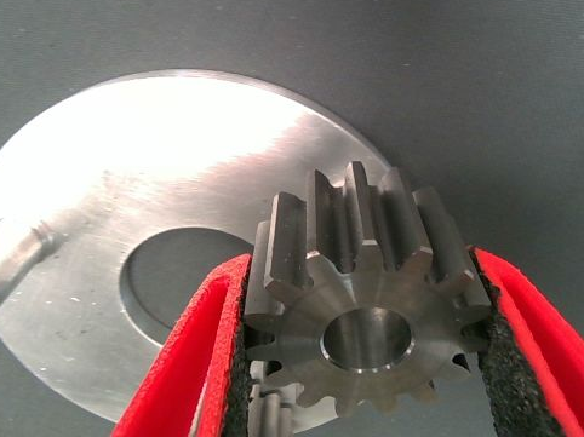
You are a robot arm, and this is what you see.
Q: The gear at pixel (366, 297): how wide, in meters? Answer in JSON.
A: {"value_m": 0.041}
